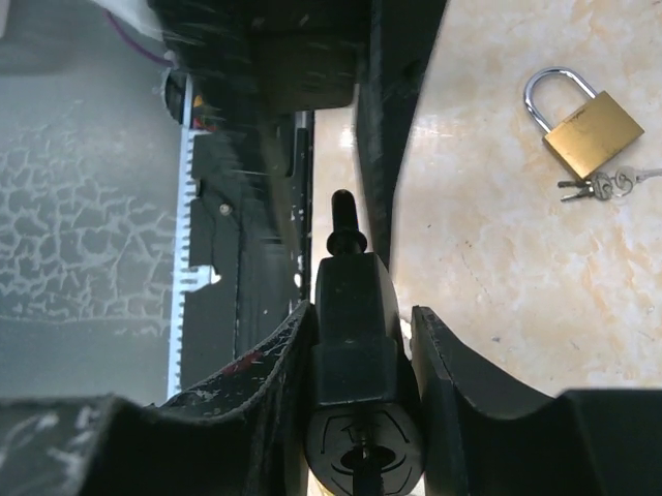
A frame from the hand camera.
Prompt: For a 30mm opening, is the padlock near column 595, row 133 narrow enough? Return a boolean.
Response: False

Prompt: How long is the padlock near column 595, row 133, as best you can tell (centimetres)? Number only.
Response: 10.0

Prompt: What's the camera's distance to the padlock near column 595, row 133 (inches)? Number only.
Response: 14.7

